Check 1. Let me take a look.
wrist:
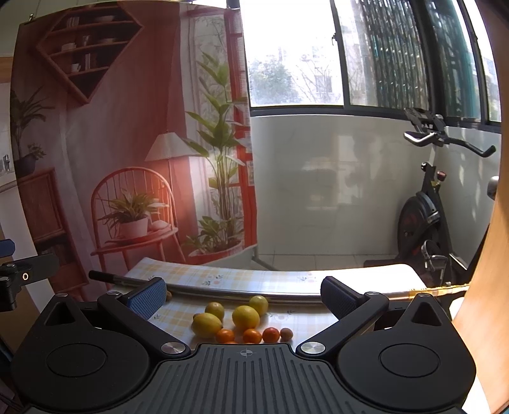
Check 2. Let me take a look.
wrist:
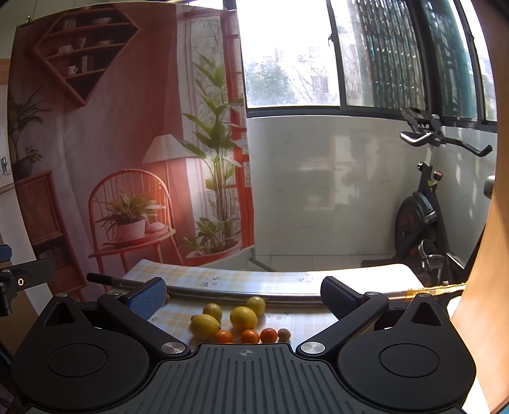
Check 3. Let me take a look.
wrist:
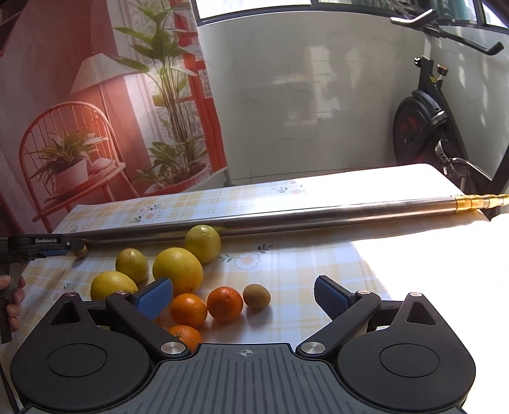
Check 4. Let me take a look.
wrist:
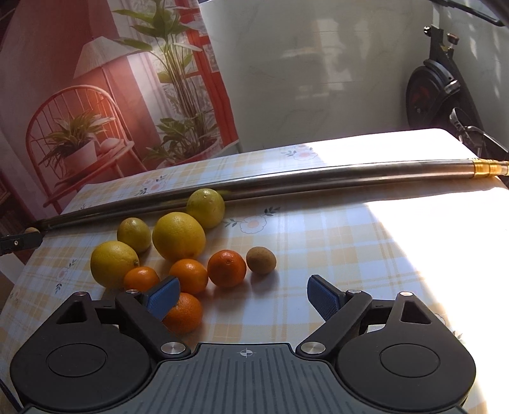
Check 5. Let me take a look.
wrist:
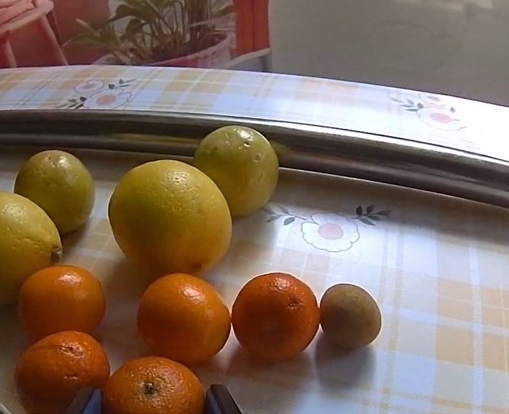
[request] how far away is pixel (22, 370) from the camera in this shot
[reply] I'd estimate 16.0 cm.
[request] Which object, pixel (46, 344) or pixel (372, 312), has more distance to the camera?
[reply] My answer is pixel (372, 312).
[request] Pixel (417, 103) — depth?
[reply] I'd say 38.0 cm.
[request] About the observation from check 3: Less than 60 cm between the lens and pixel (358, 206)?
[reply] yes
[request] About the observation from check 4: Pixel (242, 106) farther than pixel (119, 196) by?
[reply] Close to 77.6 cm.
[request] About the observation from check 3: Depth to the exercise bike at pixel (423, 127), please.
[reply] About 77.7 cm.
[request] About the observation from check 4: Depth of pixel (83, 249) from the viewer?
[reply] 33.4 cm or so.
